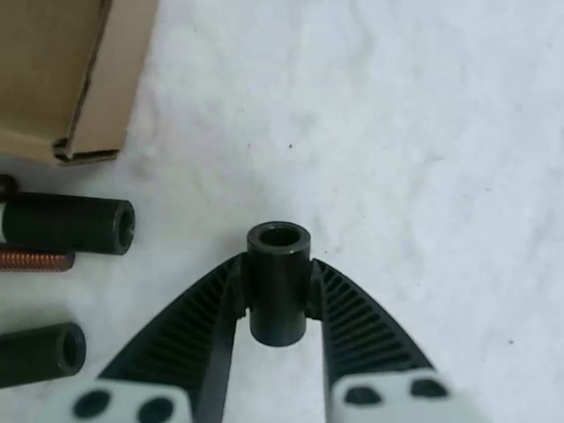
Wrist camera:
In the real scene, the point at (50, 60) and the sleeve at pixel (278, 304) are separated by 0.11 meters, point to point.
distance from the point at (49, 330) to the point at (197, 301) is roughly 0.07 meters
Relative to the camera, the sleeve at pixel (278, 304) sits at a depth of 0.12 meters.
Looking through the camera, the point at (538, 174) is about 0.14 meters away.
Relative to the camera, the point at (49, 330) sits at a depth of 0.14 meters.
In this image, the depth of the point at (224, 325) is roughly 0.10 meters.
